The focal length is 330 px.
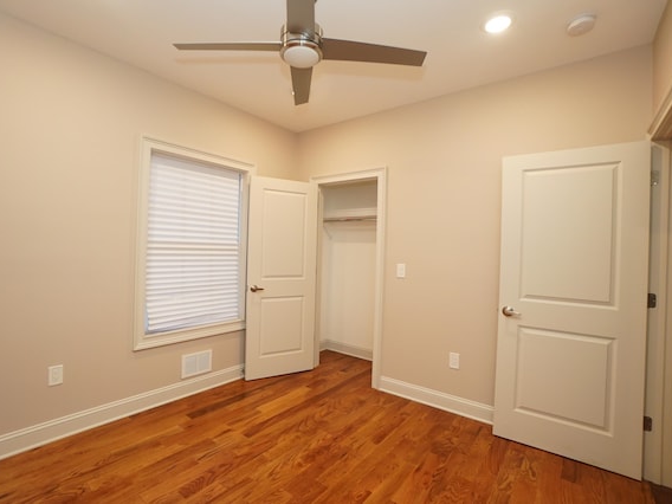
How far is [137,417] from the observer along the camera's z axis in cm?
252

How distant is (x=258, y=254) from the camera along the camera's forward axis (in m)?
3.33

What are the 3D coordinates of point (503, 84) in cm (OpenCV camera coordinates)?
(133, -133, 264)

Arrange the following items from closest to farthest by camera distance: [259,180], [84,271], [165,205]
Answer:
1. [84,271]
2. [165,205]
3. [259,180]

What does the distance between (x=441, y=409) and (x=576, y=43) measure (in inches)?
113

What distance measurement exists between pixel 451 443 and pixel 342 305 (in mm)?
2226

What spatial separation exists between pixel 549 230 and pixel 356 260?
2.29 metres

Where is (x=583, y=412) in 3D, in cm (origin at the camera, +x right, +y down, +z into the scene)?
(161, 104, 217)

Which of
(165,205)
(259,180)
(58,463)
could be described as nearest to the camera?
(58,463)

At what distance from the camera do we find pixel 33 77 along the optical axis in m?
2.07

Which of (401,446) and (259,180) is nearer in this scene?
(401,446)

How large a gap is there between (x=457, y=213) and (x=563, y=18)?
1391 millimetres

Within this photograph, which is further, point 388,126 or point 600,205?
point 388,126

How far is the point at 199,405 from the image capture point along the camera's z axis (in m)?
2.75

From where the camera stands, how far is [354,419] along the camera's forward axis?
8.57 feet

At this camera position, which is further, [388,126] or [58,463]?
[388,126]

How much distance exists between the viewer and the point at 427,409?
283 centimetres

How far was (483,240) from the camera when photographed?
2705mm

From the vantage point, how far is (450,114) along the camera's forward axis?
288cm

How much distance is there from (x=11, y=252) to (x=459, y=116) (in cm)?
341

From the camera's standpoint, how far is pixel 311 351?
3.67 metres

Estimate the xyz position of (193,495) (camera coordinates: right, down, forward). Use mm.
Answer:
(-764, 1299, 1733)

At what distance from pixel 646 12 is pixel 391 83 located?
1.54 m
